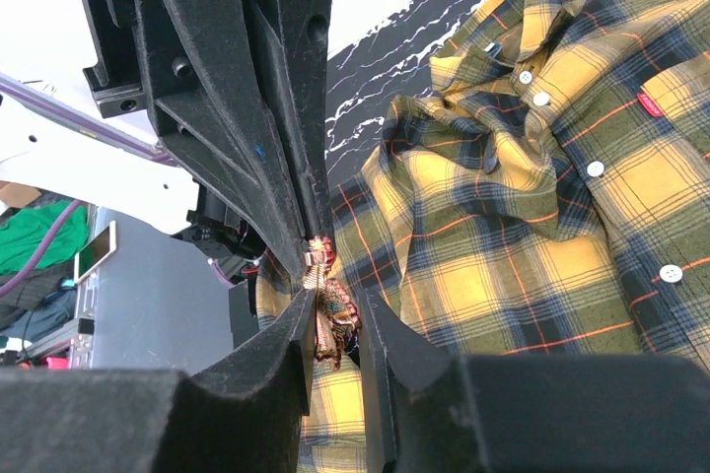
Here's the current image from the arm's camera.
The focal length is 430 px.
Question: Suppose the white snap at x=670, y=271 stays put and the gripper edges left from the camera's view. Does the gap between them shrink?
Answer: no

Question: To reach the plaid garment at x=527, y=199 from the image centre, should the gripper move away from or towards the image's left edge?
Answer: away from

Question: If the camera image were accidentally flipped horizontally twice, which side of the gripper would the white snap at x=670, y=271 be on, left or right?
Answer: right

